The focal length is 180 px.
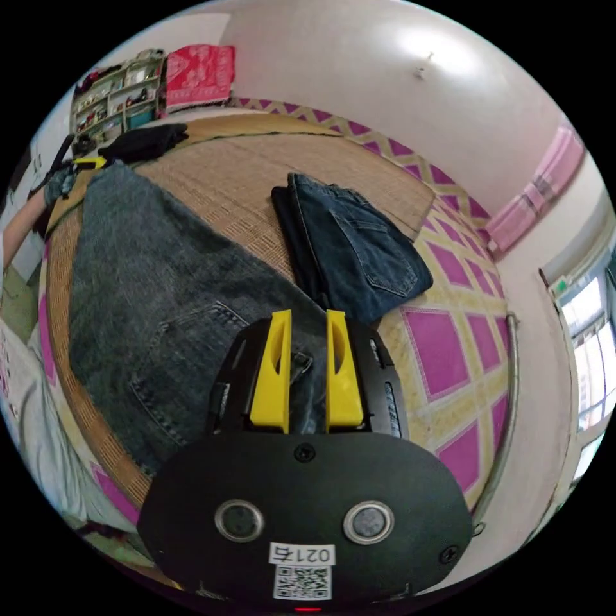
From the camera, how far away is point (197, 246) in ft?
0.814

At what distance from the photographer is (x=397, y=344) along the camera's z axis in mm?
285

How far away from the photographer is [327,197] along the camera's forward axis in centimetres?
33.3

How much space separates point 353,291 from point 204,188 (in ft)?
1.438

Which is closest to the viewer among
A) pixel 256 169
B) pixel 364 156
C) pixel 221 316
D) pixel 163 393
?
pixel 163 393

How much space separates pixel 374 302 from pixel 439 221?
0.843m

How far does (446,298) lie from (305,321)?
41.0 cm

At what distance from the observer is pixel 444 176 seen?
3.210ft

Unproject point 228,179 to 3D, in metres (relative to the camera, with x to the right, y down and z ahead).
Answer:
(-0.217, -0.358, 0.380)

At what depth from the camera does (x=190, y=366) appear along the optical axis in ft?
0.557

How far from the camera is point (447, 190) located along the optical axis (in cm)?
103.2

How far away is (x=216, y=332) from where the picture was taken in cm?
19.8

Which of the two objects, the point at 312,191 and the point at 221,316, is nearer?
the point at 221,316

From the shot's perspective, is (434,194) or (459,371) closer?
(459,371)

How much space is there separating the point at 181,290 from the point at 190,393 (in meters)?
0.141

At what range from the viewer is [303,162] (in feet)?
1.821

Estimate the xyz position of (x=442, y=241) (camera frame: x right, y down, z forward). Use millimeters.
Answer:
(530, -289, 578)

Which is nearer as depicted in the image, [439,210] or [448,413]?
[448,413]

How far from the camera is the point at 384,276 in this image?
11.22 inches

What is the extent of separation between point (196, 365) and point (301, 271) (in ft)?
0.645

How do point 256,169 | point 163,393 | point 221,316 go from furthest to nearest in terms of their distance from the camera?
point 256,169
point 221,316
point 163,393

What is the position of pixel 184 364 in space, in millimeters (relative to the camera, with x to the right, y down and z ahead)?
(-138, 56, 168)

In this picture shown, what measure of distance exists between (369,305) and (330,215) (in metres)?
0.176
